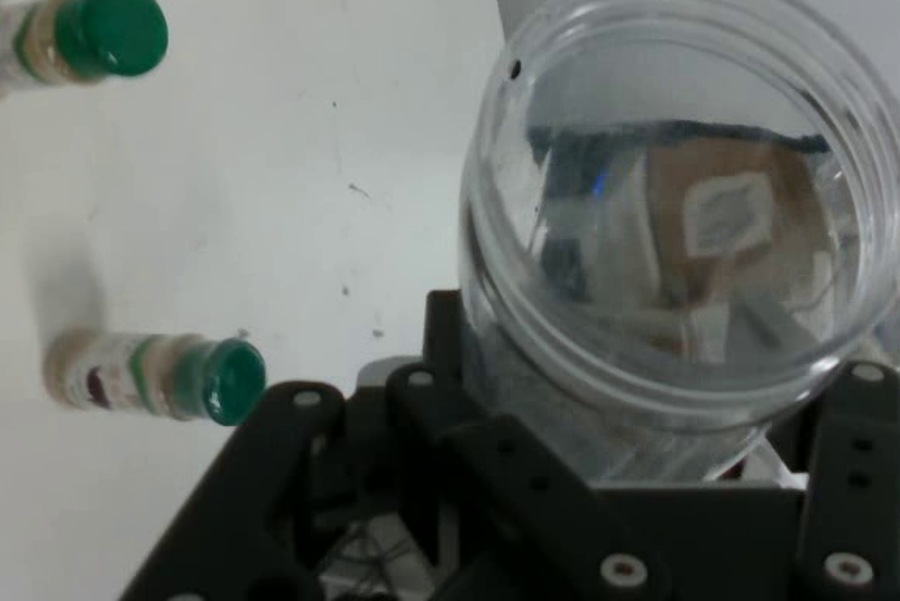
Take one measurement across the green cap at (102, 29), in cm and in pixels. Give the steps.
True span ≈ 4.0 cm
Edge pixels: (55, 33), (165, 25)
Span in the image = √((165 − 55)² + (33 − 25)²) = 110 px
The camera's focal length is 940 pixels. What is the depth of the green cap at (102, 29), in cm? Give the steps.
Depth = focal length × true span / span in the image = 940 × 4.0 / 110 = 34.2 cm
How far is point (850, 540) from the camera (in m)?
0.10
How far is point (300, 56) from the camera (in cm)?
60.0
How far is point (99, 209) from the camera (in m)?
0.47
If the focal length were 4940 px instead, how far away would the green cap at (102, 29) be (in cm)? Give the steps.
Depth = focal length × true span / span in the image = 4940 × 4.0 / 110 = 179.6 cm
